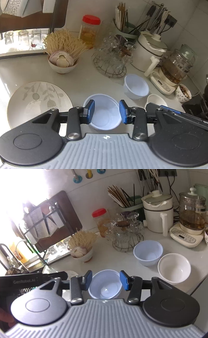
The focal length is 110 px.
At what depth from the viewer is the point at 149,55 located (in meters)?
0.540

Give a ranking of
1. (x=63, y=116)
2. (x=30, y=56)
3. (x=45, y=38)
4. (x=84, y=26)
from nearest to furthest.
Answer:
(x=63, y=116), (x=45, y=38), (x=30, y=56), (x=84, y=26)

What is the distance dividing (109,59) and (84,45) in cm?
11.6

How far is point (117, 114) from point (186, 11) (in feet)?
3.630

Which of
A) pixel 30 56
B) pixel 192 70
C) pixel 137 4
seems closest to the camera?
pixel 30 56

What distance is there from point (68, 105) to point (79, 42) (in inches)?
9.92

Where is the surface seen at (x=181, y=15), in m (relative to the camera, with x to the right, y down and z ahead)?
(0.711, -0.621, 0.702)

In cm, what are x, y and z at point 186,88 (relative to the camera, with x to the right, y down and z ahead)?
(53.6, 3.8, 59.4)

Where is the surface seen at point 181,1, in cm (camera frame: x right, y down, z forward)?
(63.7, -67.2, 57.7)

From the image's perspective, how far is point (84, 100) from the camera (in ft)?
1.248

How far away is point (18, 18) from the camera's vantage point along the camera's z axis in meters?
0.303

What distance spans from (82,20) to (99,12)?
0.119m

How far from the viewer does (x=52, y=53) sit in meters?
0.339

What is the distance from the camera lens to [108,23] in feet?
1.902

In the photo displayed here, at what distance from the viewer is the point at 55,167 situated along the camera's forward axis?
3.8cm

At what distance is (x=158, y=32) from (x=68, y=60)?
0.819 meters

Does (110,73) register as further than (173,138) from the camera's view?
Yes

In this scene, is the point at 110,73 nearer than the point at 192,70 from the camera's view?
Yes

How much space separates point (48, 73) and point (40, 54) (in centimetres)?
12.0

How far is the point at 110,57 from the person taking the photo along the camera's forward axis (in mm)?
447

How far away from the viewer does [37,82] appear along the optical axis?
0.969ft

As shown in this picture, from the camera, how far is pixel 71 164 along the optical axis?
41mm

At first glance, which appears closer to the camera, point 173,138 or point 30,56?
point 173,138
